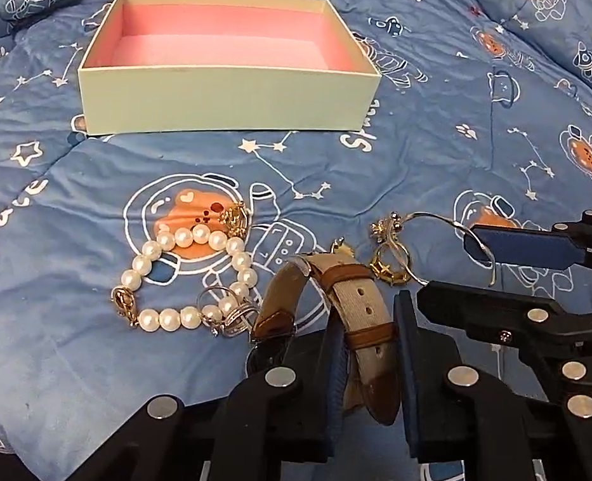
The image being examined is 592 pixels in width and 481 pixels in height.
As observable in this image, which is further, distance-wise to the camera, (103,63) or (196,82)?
(103,63)

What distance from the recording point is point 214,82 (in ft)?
0.717

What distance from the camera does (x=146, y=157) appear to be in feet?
0.724

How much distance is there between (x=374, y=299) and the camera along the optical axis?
110mm

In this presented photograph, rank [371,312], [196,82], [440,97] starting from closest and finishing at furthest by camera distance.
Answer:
[371,312], [196,82], [440,97]

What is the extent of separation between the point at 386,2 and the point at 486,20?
0.611 feet

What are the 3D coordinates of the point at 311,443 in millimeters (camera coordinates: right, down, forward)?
(1, 40, 70)

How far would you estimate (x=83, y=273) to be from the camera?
0.545 ft

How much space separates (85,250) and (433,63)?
389 mm

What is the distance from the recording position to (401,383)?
0.271ft

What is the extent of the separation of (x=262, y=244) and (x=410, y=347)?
0.401ft

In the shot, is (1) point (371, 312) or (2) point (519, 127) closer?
(1) point (371, 312)

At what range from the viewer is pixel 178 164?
0.222 m

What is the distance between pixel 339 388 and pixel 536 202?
10.92 inches

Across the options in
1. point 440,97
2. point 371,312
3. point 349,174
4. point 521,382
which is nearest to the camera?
point 371,312

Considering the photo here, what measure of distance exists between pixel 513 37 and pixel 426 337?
0.605 meters

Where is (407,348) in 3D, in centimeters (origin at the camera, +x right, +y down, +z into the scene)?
(2.6, 2.7, 9.0)

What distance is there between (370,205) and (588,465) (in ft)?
0.650

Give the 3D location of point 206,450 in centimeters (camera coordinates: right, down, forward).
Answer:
(-2.1, 4.5, 7.4)

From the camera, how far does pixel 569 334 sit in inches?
3.62

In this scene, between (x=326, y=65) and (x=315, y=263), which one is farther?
(x=326, y=65)

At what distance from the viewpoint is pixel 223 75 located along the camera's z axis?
0.707ft

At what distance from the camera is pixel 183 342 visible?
15.8cm
